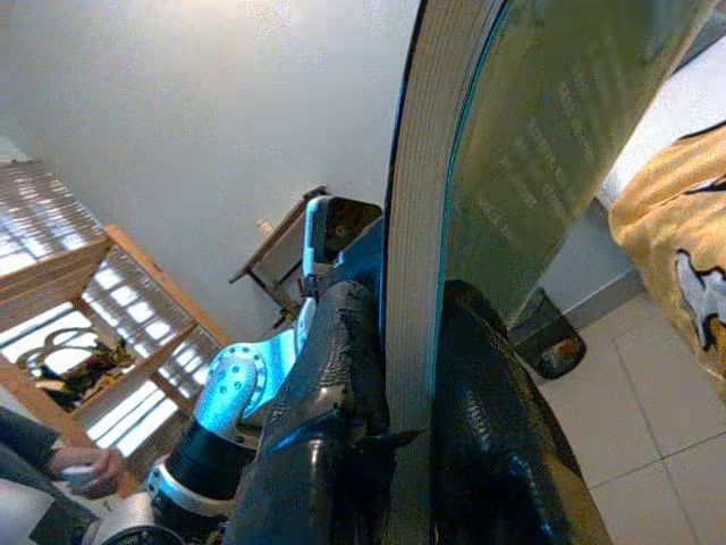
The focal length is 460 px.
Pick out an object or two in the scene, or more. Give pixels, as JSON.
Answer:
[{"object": "wooden shelf", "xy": [50, 284]}]

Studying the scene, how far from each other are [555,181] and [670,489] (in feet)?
3.61

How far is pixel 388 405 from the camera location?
6.7 cm

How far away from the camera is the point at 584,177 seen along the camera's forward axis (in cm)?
14.2

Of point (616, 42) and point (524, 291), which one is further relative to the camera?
point (524, 291)

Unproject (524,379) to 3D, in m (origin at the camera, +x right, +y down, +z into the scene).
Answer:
(0.023, 0.015, 0.065)

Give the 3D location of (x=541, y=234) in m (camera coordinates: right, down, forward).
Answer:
(0.057, -0.011, 0.145)

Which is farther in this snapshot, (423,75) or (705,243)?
(705,243)

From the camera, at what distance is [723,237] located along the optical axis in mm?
470

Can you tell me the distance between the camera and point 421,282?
0.07m

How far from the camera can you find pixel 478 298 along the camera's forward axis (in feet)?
0.26

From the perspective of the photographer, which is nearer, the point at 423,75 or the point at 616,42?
the point at 423,75

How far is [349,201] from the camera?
280 mm

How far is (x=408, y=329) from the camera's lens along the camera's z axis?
0.07 meters

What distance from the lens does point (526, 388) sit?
63 mm

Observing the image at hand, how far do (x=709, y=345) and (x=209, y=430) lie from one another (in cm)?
53.9

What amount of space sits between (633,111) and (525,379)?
0.12 m
